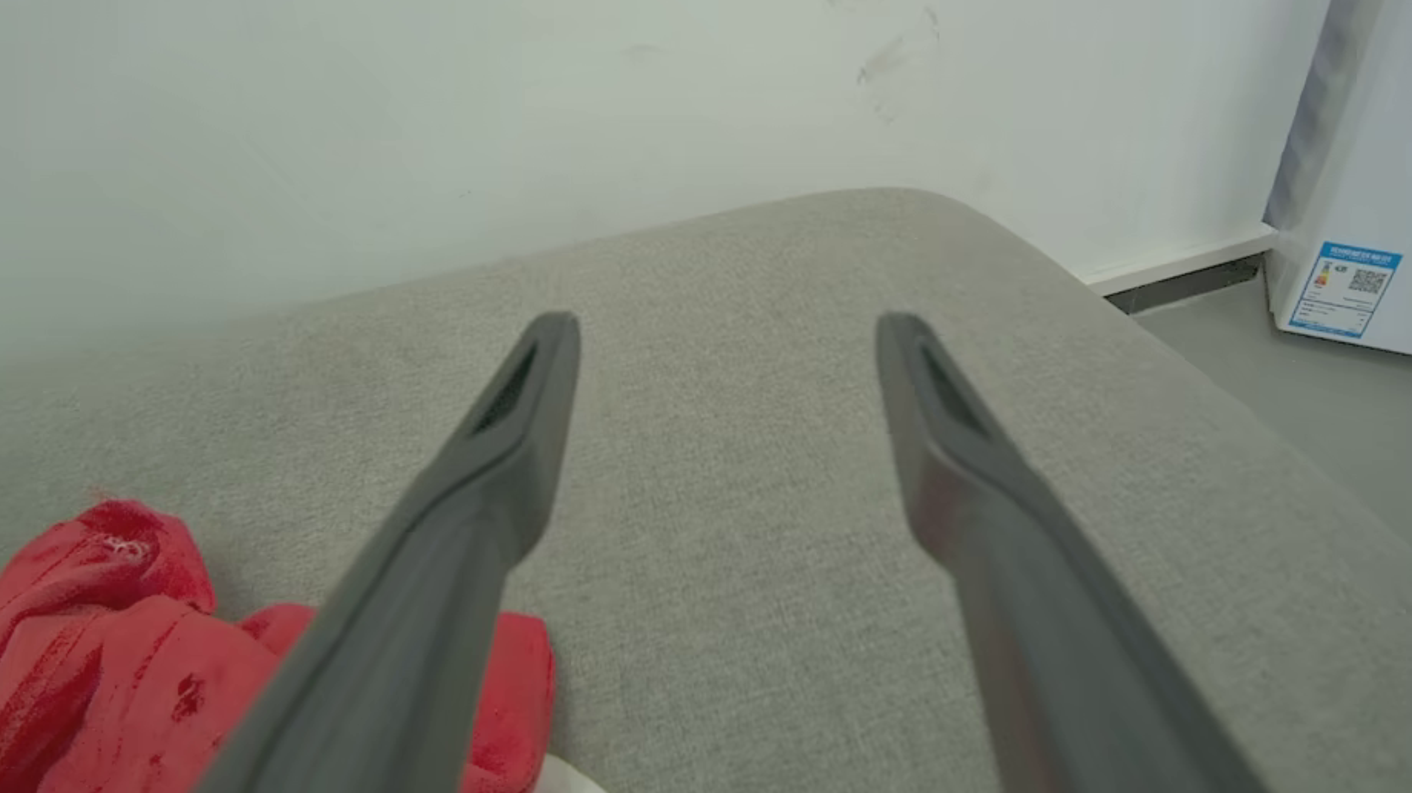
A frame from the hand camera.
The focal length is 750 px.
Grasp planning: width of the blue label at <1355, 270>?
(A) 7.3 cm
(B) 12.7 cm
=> (A)
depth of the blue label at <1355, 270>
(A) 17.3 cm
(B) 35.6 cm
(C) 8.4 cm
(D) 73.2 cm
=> (D)
